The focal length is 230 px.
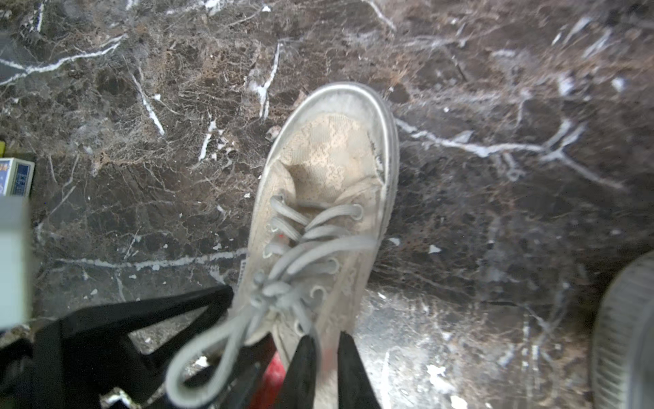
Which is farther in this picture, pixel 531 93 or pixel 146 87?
pixel 146 87

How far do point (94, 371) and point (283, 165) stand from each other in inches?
5.71

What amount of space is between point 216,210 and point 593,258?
11.29 inches

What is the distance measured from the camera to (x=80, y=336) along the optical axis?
0.374ft

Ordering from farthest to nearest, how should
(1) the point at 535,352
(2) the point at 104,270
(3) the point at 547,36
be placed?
(2) the point at 104,270
(3) the point at 547,36
(1) the point at 535,352

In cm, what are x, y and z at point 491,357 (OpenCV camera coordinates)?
(11.5, 9.4, 15.7)

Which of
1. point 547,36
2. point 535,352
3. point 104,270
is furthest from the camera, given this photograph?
point 104,270

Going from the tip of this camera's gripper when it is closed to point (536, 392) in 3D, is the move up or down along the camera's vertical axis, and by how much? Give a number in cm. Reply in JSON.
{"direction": "down", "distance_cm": 6.0}

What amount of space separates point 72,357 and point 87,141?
250 mm

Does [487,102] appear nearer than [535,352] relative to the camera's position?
No

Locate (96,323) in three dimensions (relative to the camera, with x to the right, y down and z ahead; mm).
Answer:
(-118, 55, 118)

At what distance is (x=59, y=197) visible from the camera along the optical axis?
0.845 feet

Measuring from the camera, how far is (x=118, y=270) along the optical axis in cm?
22.9

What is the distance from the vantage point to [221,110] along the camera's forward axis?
226mm

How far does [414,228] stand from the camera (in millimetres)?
176

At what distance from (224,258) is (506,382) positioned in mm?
228

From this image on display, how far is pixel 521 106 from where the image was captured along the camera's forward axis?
171mm

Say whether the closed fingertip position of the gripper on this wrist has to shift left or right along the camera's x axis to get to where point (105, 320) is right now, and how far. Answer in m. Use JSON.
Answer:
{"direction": "left", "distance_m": 0.115}

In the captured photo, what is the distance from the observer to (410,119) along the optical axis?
0.613ft

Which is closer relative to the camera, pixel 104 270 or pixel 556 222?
pixel 556 222

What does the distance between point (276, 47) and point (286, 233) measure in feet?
0.598

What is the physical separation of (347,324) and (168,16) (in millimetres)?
343

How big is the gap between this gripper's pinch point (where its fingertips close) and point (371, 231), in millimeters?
61

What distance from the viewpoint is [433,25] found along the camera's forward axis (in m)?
0.192

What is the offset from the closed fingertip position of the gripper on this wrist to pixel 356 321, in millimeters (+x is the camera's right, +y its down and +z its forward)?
(25, 29, 82)

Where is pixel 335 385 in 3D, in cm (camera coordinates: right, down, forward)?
(0.5, 7.5, 10.5)

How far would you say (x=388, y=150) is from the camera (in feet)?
0.466
